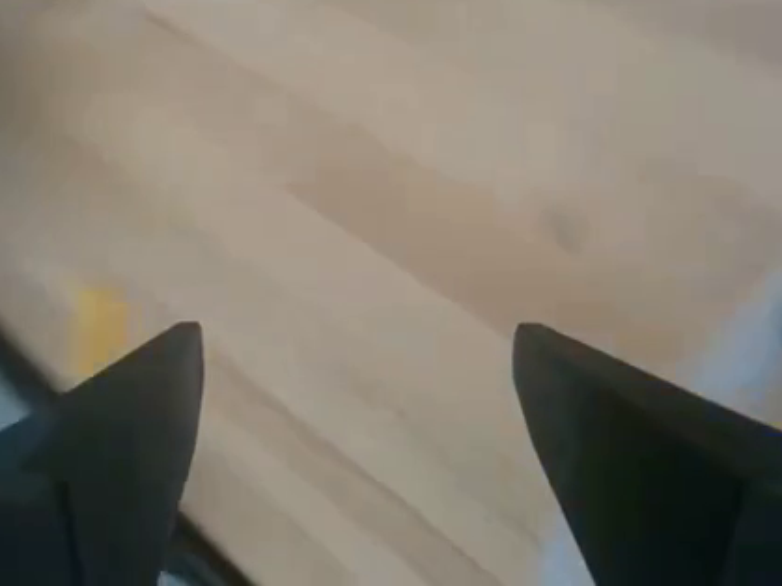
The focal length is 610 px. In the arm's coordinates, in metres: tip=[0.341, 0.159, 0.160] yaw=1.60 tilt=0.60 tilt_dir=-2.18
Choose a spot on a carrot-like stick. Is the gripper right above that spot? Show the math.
Carrot-like stick: at (103, 320)
Going straight down, the gripper lands at: (533, 287)
Gap right in the picture ≈ -0.249 m
Gap up in the picture ≈ -0.030 m
Picture right, in the arm's axes = (cos(yaw), sin(yaw)) = (cos(1.60), sin(1.60)) = (-0.029, 1.000)
Picture up, in the arm's axes = (-sin(yaw), cos(yaw)) = (-1.000, -0.029)
Move = gap right × picture right + gap up × picture up = -0.249 × (-0.029, 1.000) + (-0.030) × (-1.000, -0.029) = (0.037, -0.248) m
Goal = tip + move = (0.341, 0.159) + (0.037, -0.248) = (0.378, -0.089) m
Length of the move = √(0.037² + (-0.248)²) = 0.251 m
Lined up (within 0.02 m)? 0.251 ≥ 0.02, so no
